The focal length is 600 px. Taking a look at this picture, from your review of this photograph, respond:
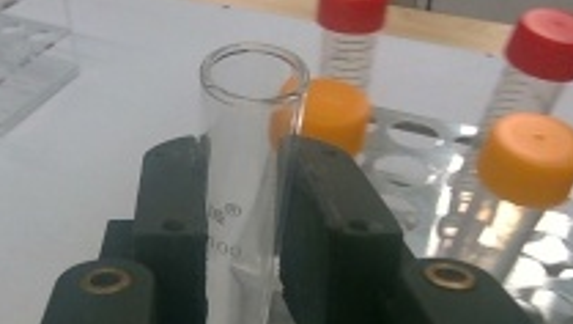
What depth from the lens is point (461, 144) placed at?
23.1cm

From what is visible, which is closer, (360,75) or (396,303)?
(396,303)

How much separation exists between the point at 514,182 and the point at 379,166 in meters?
0.082

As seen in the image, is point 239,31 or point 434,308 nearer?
point 434,308

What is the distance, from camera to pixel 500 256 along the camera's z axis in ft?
0.498

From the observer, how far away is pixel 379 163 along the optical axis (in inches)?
8.48

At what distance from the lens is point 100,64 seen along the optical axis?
1.336 ft

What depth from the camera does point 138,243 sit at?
76mm

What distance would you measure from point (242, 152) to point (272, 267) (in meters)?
0.024

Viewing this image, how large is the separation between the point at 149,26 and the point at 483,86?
0.796 ft

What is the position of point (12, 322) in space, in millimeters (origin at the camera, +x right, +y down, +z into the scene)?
(-115, 67, 234)

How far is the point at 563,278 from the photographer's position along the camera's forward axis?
178 mm

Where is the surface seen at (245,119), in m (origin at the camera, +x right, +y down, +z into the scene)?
(-0.006, -0.006, 0.083)

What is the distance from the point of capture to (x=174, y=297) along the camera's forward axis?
0.078 m

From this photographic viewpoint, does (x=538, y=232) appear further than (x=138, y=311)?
Yes

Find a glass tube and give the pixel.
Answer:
(239, 223)

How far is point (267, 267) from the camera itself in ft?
0.321
